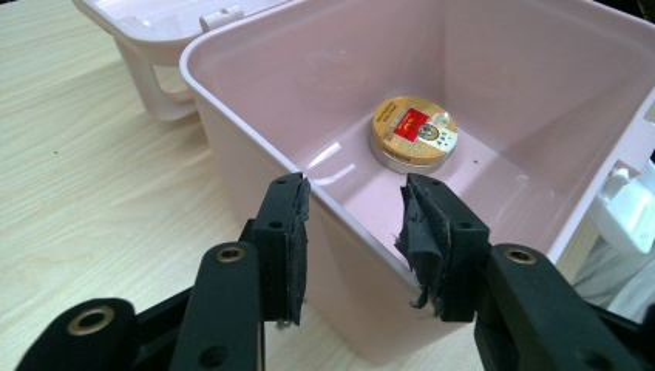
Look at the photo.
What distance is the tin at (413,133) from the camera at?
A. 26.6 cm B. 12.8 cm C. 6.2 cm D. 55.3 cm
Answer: A
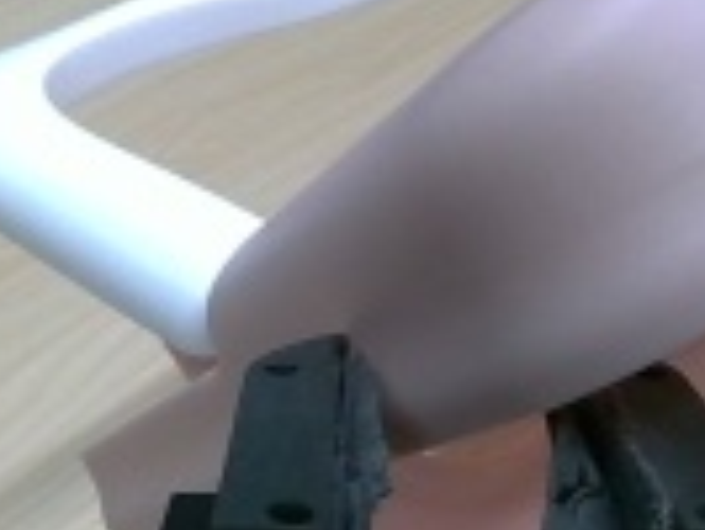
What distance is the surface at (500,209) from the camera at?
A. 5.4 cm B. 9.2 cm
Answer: B
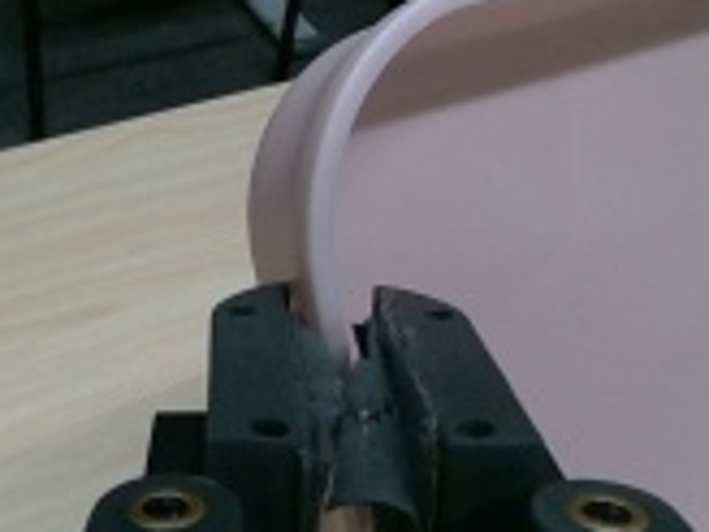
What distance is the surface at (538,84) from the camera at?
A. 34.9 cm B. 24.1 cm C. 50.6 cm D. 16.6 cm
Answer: D
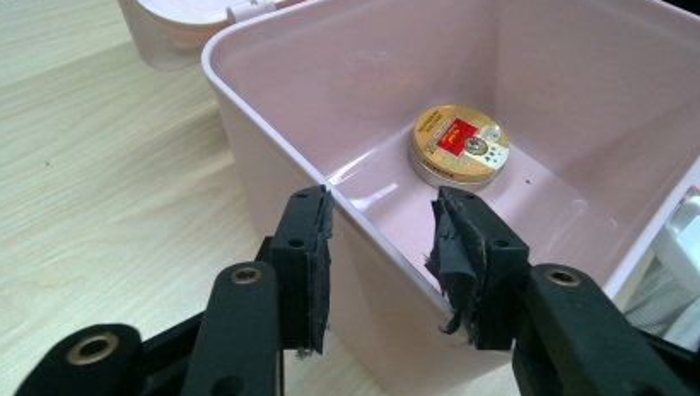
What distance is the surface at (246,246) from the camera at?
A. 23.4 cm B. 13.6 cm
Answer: A
